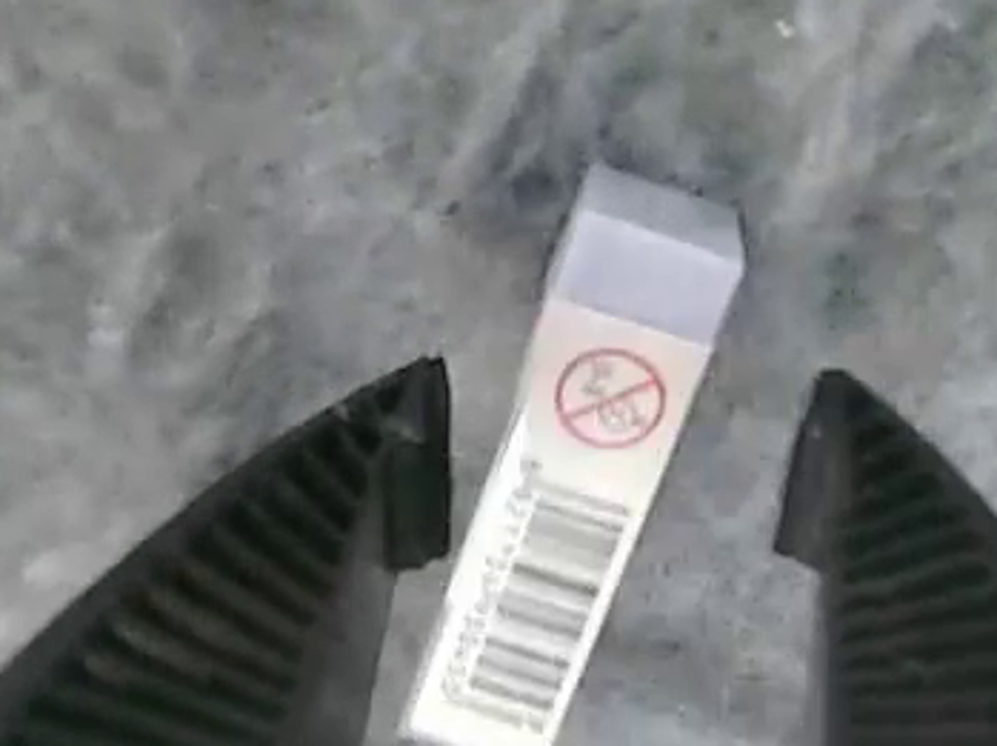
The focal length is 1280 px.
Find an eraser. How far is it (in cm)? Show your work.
Location: (578, 570)
Edges: (500, 445), (652, 505)
Size in the image = √((652 - 500)² + (505 - 445)²) = 163 px
Actual size ≈ 1.5 cm
Depth = focal length × actual size / size in the image = 1280 × 1.5 / 163 = 11.8 cm
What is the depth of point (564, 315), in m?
0.116
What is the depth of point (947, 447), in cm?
13.4
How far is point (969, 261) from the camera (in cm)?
12.8
